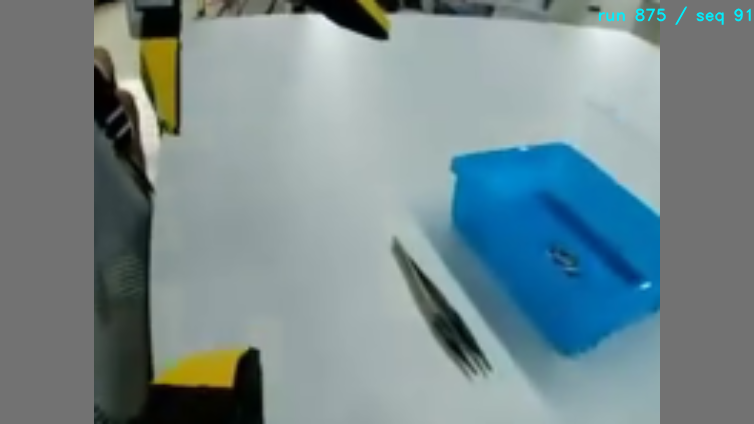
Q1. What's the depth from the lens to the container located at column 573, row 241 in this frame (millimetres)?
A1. 338 mm

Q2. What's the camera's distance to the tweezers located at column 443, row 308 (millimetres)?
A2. 284 mm

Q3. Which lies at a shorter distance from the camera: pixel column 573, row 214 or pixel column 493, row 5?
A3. Pixel column 573, row 214

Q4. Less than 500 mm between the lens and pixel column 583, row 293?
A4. Yep

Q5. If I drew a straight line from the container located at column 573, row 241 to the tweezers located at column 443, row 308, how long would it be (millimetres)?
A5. 135 mm

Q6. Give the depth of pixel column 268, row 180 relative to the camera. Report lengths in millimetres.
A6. 382 mm

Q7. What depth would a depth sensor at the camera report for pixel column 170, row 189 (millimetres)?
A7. 362 mm

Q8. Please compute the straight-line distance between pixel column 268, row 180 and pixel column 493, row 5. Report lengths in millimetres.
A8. 2172 mm

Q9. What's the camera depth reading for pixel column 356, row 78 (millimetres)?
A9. 577 mm

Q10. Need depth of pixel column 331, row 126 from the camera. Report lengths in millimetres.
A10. 468 mm

